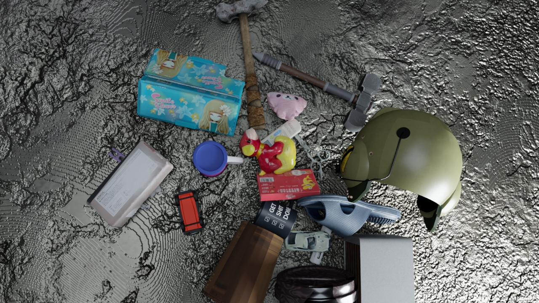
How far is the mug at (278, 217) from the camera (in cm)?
87.9
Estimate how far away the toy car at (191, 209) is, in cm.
86.2
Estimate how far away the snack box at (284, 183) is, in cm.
87.9
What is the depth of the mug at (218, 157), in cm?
87.1
